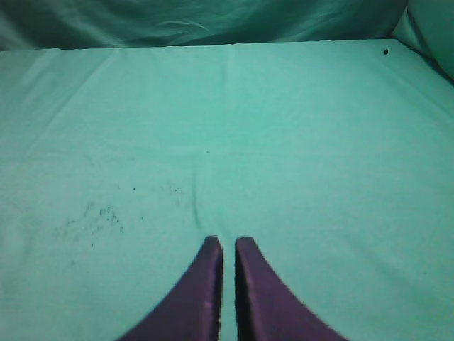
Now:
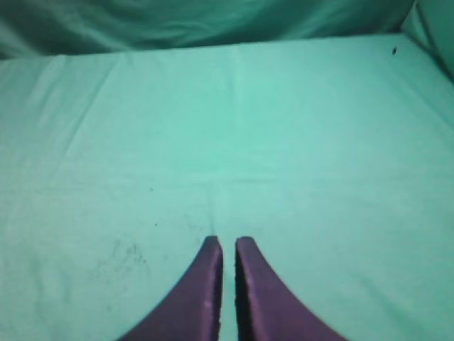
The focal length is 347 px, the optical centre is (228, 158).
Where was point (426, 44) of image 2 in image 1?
[418, 47]
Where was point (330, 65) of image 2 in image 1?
[323, 61]
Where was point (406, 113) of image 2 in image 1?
[398, 100]
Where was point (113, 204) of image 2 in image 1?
[90, 170]
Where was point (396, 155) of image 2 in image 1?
[389, 134]
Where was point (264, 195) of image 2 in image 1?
[251, 165]
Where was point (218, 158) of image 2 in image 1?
[205, 134]
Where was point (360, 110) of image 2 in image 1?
[353, 97]
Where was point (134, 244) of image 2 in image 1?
[108, 206]
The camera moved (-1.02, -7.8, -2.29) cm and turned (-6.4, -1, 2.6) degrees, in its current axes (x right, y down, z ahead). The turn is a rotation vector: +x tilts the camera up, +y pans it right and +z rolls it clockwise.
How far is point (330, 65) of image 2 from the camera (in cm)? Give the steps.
Same point in image 1: (323, 61)
Lens distortion: small
Corrected for the turn = (323, 61) rotated by (6.4, 1, -2.6) degrees = (328, 12)
Shift in y = 12 - 65 = -53 px
Pixels from centre = 12 - 158 = -146 px
Depth = (focal length * move down - pixels from centre * move ahead) / shift = (347 * (-7.8) - (-146) * (-2.29)) / (-53) = (-2706.6 - 334.34) / (-53) = -3040.94 / (-53) = 57.4 cm
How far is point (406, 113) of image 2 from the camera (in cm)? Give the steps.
Same point in image 1: (398, 100)
Lens distortion: small
Corrected for the turn = (398, 100) rotated by (6.4, 1, -2.6) degrees = (406, 50)
Shift in y = 50 - 113 = -63 px
Pixels from centre = 50 - 158 = -108 px
Depth = (focal length * move down - pixels from centre * move ahead) / shift = (347 * (-7.8) - (-108) * (-2.29)) / (-63) = (-2706.6 - 247.32) / (-63) = -2953.92 / (-63) = 46.9 cm
